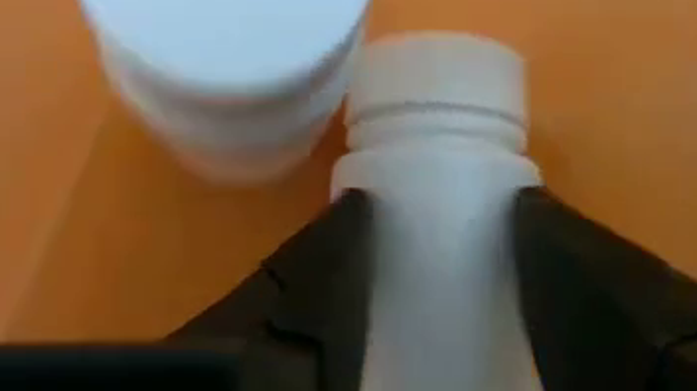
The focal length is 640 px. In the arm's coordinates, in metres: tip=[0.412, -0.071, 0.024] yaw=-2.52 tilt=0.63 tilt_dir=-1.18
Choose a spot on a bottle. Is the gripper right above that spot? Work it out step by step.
Bottle: at (441, 168)
Where the gripper would land: (437, 213)
Error right in the picture ≈ -0.005 m
Error up in the picture ≈ 0.005 m
Picture right, in the arm's axes = (cos(yaw), sin(yaw)) = (cos(-2.52), sin(-2.52)) = (-0.813, -0.582)
Picture up, in the arm's axes = (-sin(yaw), cos(yaw)) = (0.582, -0.813)
Move = error right × picture right + error up × picture up = -0.005 × (-0.813, -0.582) + 0.005 × (0.582, -0.813) = (0.007, -0.001) m
New position = tip + move = (0.412, -0.071) + (0.007, -0.001) = (0.419, -0.072) m
Length of the move = √(0.007² + (-0.001)²) = 0.007 m
Lined up (within 0.02 m)? 0.007 < 0.02, so yes
